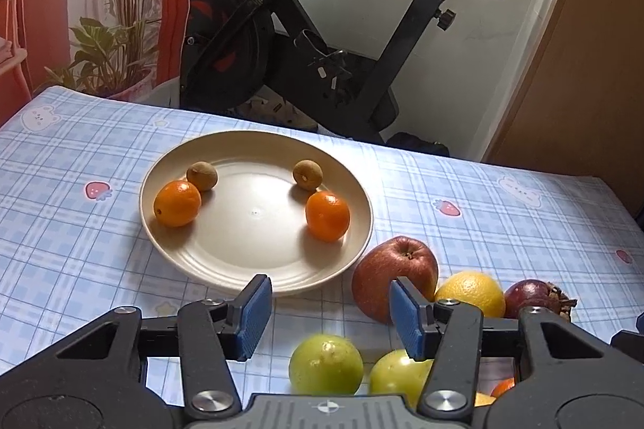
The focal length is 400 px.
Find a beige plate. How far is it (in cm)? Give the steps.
Location: (250, 229)
Endpoints: (140, 207), (372, 216)
Size in pixels = sqrt((372 - 140)^2 + (216 - 207)^2) = 232 px
True size: about 19.3 cm
Distance from the camera = focal length * true size / size in pixels = 400 * 19.3 / 232 = 33.3 cm
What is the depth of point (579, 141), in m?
0.56
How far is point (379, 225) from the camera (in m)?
0.37
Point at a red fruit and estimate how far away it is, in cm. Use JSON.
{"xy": [527, 294], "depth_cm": 26.6}
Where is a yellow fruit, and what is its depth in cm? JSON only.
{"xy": [476, 289], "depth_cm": 25.7}
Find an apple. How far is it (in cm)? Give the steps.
Location: (400, 256)
Endpoints: (355, 301), (434, 256)
Size in pixels = sqrt((434 - 355)^2 + (301 - 256)^2) = 91 px
True size: about 6.4 cm
Distance from the camera = focal length * true size / size in pixels = 400 * 6.4 / 91 = 28.1 cm
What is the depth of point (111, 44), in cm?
81.0
